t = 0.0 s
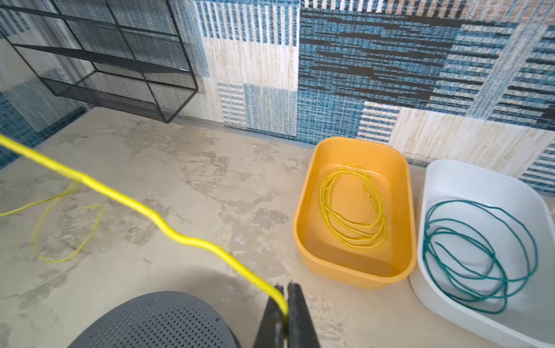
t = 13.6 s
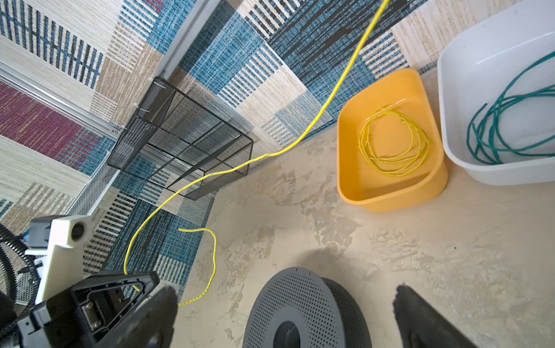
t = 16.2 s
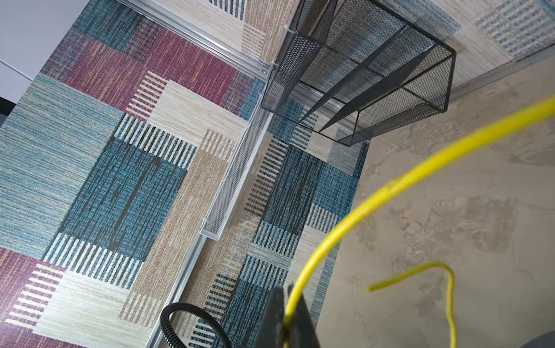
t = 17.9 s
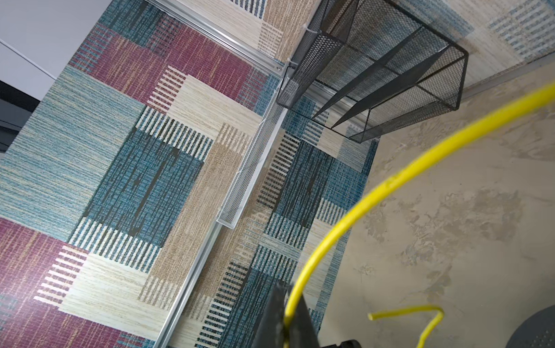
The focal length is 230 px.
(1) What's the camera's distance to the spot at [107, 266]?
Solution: Approx. 25.1 inches.
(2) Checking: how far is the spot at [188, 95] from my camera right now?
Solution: Approx. 28.5 inches.
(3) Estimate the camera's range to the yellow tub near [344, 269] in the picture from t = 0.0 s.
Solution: Approx. 11.2 inches.
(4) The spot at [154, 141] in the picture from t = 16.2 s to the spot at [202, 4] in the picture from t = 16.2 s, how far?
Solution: Approx. 14.5 inches.
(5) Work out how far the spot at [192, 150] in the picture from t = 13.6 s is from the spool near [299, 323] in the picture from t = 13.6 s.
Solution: Approx. 27.1 inches.
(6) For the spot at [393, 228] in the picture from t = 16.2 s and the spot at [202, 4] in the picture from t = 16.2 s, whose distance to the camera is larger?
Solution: The spot at [202, 4] in the picture from t = 16.2 s.
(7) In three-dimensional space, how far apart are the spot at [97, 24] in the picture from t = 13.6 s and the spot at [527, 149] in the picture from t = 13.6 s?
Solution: Approx. 32.1 inches.
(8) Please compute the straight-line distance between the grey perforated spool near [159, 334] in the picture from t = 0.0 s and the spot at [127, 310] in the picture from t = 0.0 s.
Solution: Approx. 1.9 inches.
